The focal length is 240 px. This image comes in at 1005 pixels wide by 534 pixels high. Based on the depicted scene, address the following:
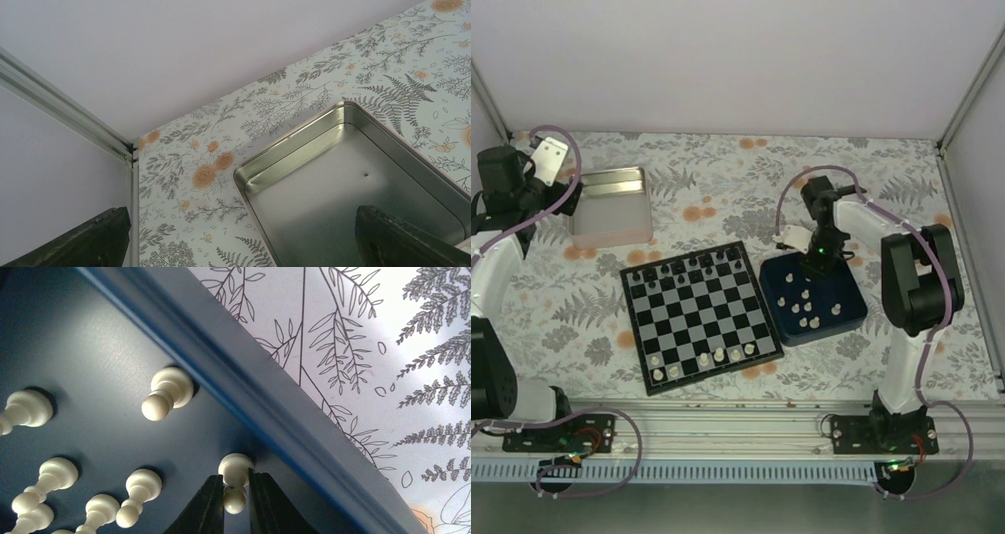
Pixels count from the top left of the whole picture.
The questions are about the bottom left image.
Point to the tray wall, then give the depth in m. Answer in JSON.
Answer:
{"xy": [222, 367], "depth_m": 0.068}

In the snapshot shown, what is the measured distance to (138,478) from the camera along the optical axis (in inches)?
4.17

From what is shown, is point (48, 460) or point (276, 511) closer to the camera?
point (276, 511)

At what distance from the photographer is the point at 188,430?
10.1 centimetres

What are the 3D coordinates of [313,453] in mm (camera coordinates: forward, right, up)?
(73, 24, -15)

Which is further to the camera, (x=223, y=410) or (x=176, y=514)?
(x=176, y=514)

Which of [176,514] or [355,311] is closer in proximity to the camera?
[355,311]

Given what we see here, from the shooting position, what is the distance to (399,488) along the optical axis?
107 millimetres

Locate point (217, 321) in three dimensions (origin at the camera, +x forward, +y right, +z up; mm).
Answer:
(74, -6, 25)

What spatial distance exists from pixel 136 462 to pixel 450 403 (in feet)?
0.434

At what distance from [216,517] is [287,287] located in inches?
3.06

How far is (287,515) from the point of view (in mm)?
61

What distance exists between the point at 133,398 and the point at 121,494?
0.176 ft

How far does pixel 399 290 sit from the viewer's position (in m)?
0.077

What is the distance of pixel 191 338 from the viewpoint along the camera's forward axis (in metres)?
0.066

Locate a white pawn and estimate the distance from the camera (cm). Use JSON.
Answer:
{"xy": [236, 466], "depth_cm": 9.9}

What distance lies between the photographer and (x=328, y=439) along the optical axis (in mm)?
83

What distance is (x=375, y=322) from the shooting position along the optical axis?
3.20 inches
